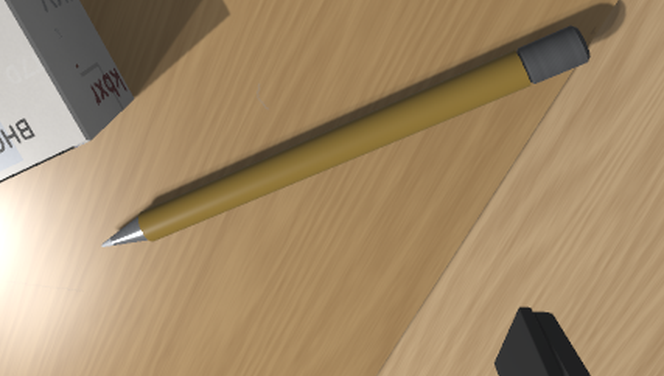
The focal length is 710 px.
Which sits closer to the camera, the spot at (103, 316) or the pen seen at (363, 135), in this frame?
The pen seen at (363, 135).
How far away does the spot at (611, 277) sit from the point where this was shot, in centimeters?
About 22.3cm.
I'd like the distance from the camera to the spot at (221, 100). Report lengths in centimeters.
About 20.5cm.
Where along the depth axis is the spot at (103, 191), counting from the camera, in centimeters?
About 21.9cm.
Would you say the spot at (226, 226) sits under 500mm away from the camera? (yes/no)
Yes.
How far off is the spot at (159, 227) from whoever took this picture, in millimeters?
About 212mm.
